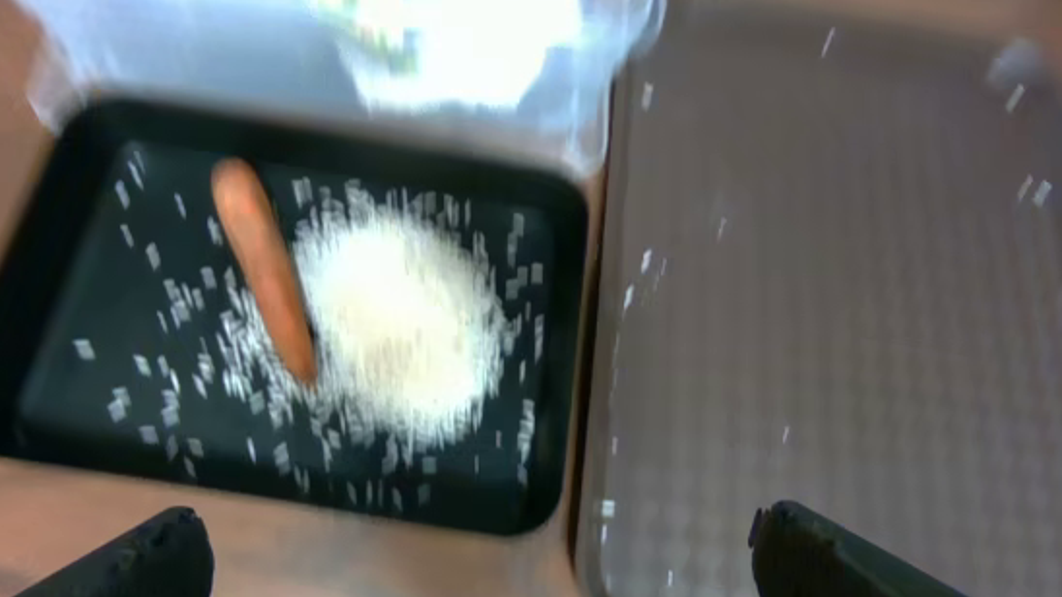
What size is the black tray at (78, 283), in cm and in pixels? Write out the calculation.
Physical span ~ 27.4 cm
Edges: (0, 267), (572, 358)
Span in the image = sqrt((572 - 0)**2 + (358 - 267)**2) = 579 px
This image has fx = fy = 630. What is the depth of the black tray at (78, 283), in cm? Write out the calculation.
Distance = focal length * physical span / span in the image = 630 * 27.4 / 579 = 29.8 cm
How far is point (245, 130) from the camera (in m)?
0.330
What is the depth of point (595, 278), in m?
0.350
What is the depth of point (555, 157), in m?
0.370
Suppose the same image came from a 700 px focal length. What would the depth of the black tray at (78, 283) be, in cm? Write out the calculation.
Distance = focal length * physical span / span in the image = 700 * 27.4 / 579 = 33.1 cm
